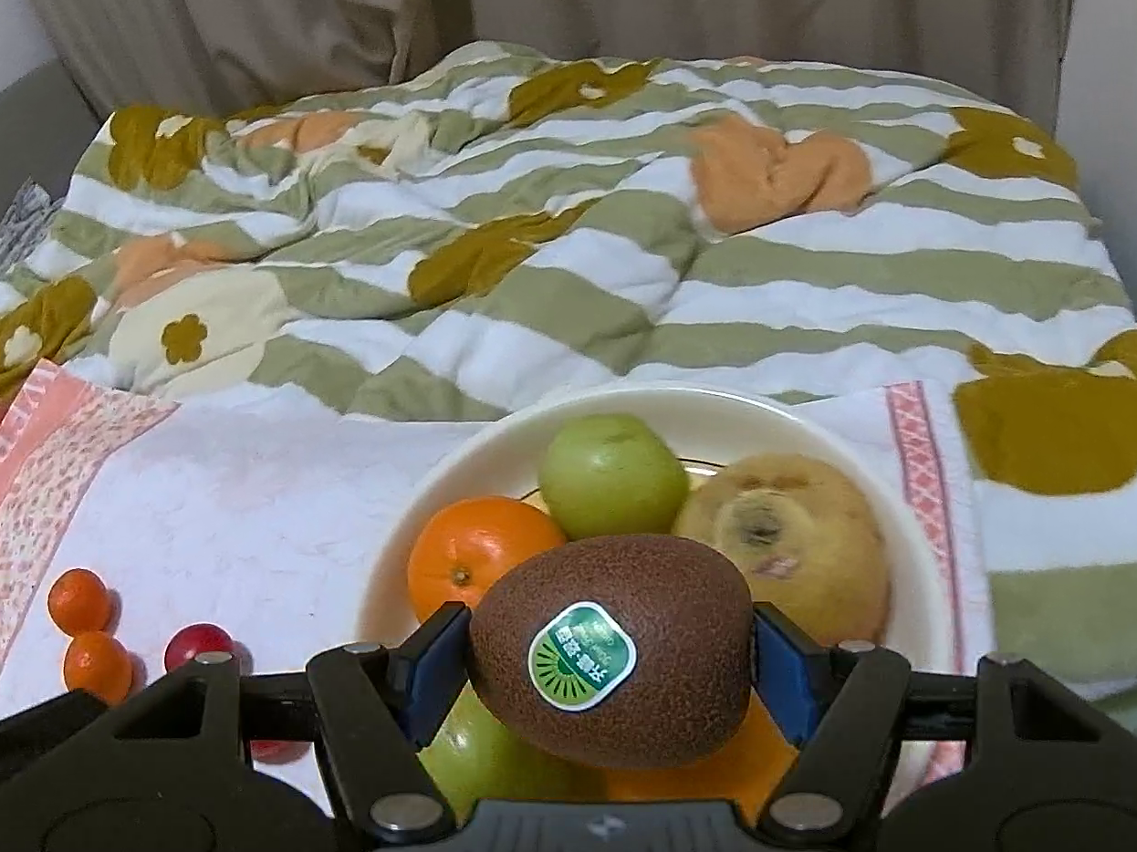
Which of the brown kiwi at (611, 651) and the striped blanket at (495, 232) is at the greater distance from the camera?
The striped blanket

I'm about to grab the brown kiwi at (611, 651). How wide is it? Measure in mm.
51 millimetres

